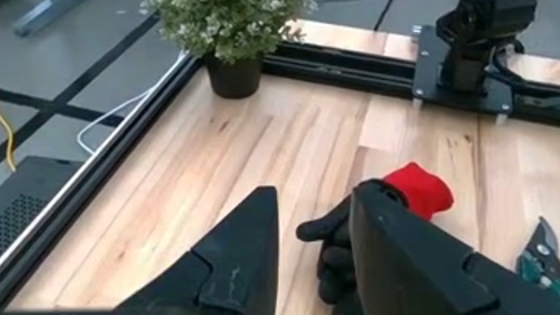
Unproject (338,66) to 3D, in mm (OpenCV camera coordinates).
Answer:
(83, -132, 741)

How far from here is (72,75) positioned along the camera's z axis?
2.29 meters

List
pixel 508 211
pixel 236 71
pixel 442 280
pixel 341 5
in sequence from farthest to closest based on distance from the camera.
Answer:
pixel 341 5
pixel 236 71
pixel 508 211
pixel 442 280

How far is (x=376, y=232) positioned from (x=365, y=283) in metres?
0.01

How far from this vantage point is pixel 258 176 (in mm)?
580

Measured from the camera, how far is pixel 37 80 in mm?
2251

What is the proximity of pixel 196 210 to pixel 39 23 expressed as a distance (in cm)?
250.5

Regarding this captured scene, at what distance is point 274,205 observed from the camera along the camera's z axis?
0.318ft

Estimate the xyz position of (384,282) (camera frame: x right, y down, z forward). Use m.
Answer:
(0.017, 0.020, 0.084)

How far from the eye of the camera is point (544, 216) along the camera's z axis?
1.789 ft

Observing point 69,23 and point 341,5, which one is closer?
point 69,23

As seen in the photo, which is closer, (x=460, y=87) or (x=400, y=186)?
(x=400, y=186)

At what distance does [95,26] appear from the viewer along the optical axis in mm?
2662

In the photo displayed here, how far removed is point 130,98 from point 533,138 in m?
1.81

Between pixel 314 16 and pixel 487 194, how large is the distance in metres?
2.38

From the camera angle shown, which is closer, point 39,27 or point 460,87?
point 460,87

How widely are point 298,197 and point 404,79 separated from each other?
0.866ft

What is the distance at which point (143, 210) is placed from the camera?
534 millimetres

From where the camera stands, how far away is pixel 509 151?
0.62 m

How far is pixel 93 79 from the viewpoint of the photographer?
7.469 feet

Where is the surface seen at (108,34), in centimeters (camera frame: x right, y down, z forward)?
(-88.0, -63.0, 259.0)

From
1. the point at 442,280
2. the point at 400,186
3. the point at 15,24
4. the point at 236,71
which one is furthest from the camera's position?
the point at 15,24
